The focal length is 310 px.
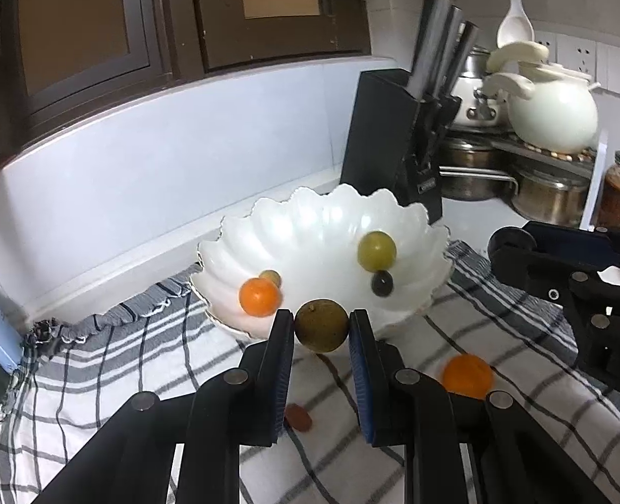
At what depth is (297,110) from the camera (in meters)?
0.448

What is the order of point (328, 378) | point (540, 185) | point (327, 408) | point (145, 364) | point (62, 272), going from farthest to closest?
point (540, 185), point (62, 272), point (145, 364), point (328, 378), point (327, 408)

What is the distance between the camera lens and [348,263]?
1.269 ft

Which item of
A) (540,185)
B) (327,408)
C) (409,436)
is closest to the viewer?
(409,436)

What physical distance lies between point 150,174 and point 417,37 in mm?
366

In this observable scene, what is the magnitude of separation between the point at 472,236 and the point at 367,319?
1.221 feet

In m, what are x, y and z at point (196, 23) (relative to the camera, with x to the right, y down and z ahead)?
(-0.176, -0.341, 0.353)

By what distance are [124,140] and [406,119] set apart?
34.9 cm

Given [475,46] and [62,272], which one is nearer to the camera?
[62,272]

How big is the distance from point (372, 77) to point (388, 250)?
221mm

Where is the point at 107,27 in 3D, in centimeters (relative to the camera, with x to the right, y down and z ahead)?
(-33.8, -36.0, 32.3)

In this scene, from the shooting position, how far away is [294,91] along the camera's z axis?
1.408 ft

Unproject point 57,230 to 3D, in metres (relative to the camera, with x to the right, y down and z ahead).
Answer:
(-0.332, -0.024, 0.307)

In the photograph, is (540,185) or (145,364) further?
(540,185)

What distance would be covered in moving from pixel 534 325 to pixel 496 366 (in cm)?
7.5

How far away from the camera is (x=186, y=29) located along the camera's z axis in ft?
1.131

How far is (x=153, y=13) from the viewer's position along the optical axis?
13.76 inches

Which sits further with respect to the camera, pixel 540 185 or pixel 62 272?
pixel 540 185

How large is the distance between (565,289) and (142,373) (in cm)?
36.0

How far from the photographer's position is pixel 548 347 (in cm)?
23.4

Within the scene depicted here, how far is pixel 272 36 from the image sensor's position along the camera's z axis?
0.424 m

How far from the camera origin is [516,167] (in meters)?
0.403

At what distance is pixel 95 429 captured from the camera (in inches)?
8.66
